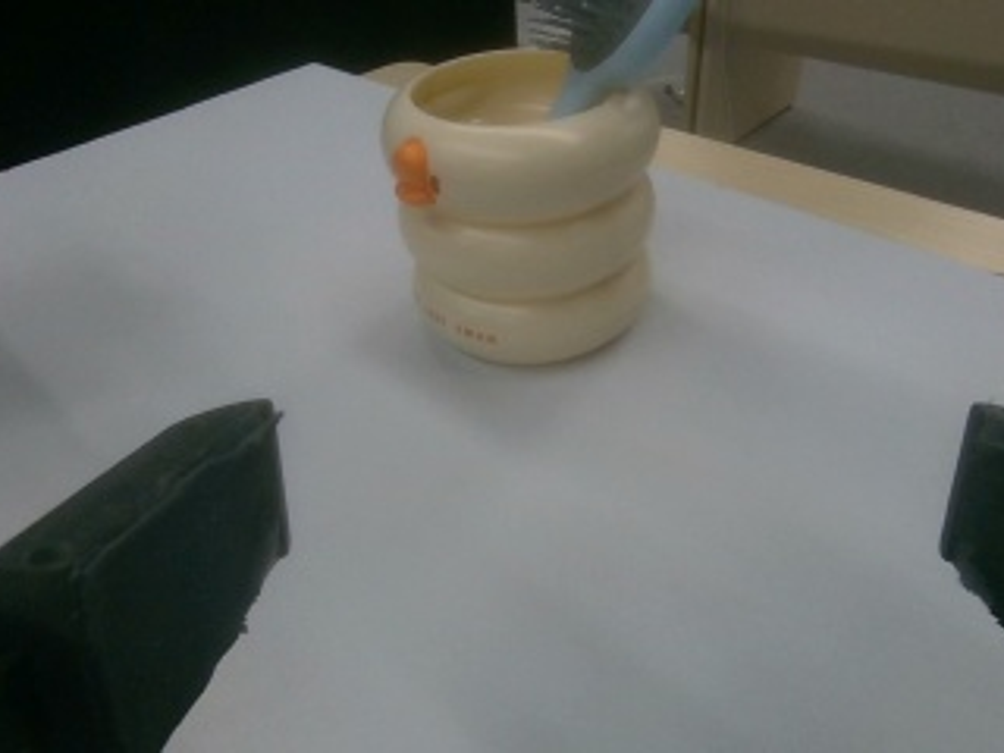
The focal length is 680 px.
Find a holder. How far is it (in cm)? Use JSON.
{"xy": [528, 202], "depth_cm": 23.0}
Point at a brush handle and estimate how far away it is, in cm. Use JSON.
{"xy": [647, 45], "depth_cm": 21.9}
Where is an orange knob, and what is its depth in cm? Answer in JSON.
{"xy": [415, 174], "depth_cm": 22.9}
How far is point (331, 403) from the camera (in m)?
0.276
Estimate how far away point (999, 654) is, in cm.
19.1
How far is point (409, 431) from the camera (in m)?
0.263
